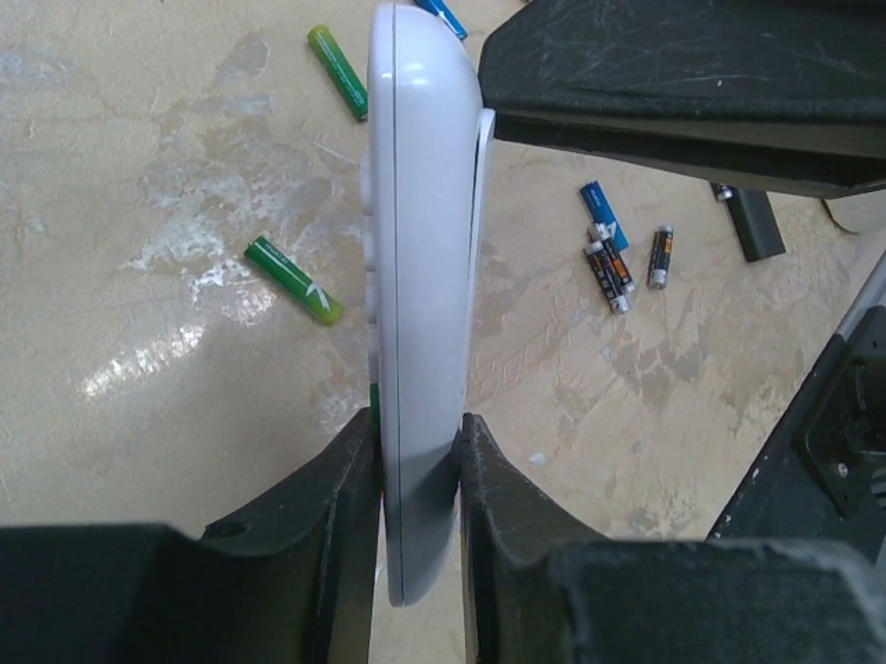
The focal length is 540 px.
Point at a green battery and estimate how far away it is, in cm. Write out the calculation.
Pixel: (259, 252)
Edge pixels: (250, 243), (337, 318)
Size in the image = sqrt((337 - 250)^2 + (318 - 243)^2) = 115 px
Physical size: about 4.3 cm
Depth = focal length * physical size / size in the image = 540 * 4.3 / 115 = 20.2 cm
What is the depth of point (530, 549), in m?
0.065
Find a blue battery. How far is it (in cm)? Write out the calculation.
Pixel: (591, 192)
Edge pixels: (587, 184), (620, 250)
Size in the image = sqrt((620 - 587)^2 + (250 - 184)^2) = 74 px
Physical size: about 4.3 cm
Depth = focal length * physical size / size in the image = 540 * 4.3 / 74 = 31.4 cm
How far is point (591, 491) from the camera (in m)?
0.271
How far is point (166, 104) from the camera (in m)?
0.205
